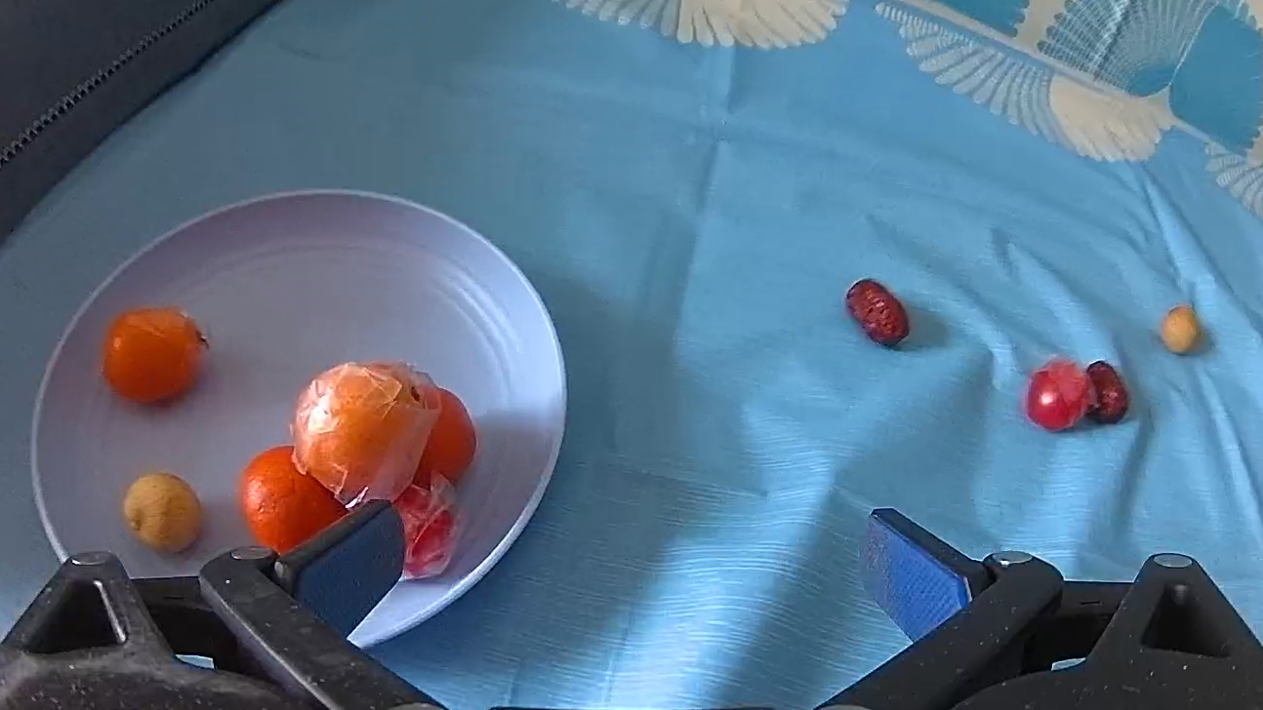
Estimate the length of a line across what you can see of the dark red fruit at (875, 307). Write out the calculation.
Real span ~ 3.2 cm
Edges: (855, 282), (901, 341)
Apparent span = sqrt((901 - 855)**2 + (341 - 282)**2) = 75 px
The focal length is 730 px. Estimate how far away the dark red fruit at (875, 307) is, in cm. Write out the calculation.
Depth = focal length * real span / apparent span = 730 * 3.2 / 75 = 31.1 cm
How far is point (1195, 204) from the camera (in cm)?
42.1
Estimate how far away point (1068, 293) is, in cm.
33.5
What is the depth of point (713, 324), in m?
0.29
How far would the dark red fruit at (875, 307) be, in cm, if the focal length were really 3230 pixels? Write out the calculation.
Depth = focal length * real span / apparent span = 3230 * 3.2 / 75 = 137.8 cm
